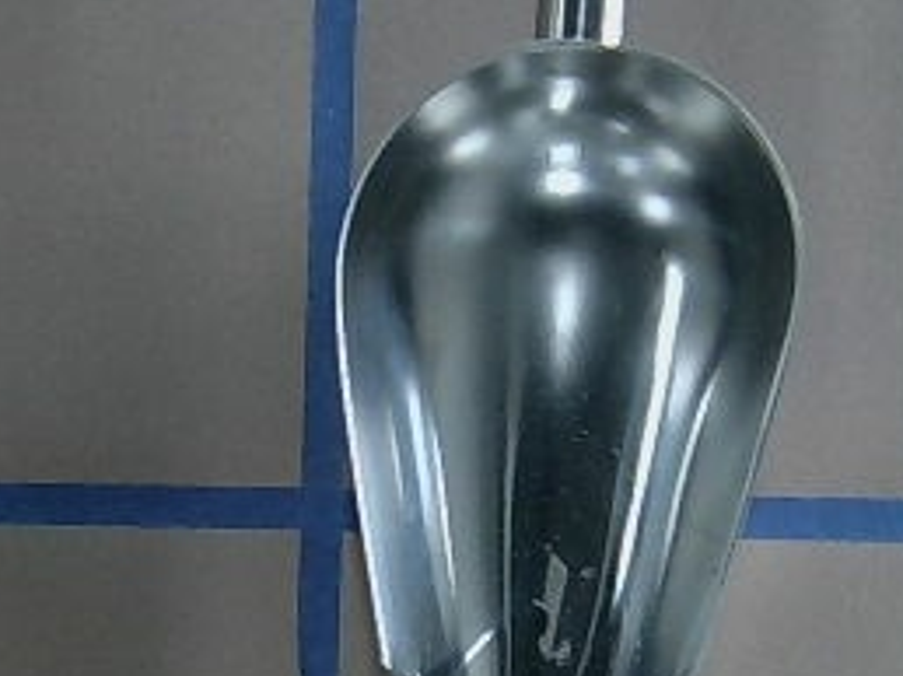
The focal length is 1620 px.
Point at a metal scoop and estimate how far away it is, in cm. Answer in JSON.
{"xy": [565, 295], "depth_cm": 34.9}
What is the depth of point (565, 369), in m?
0.351
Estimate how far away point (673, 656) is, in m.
0.353
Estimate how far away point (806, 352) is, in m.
0.378
